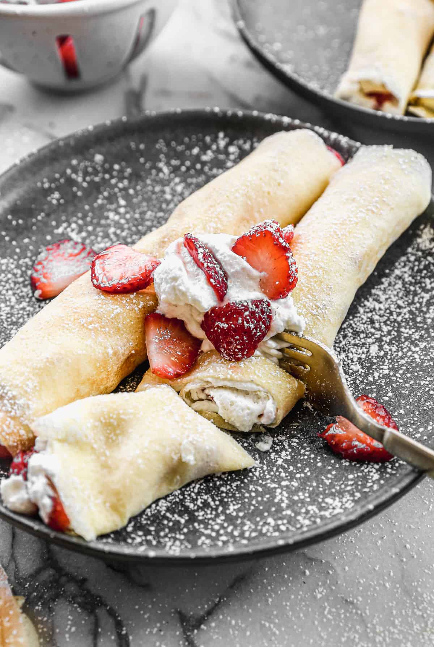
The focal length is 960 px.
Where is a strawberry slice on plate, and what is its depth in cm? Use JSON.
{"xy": [357, 438], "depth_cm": 42.5}
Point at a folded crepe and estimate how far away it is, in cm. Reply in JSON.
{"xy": [126, 455], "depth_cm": 40.9}
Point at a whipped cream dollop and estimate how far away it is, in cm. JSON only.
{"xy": [201, 297], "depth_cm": 43.7}
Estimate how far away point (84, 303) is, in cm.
46.5
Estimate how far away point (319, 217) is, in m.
0.512
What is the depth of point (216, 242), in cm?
45.2
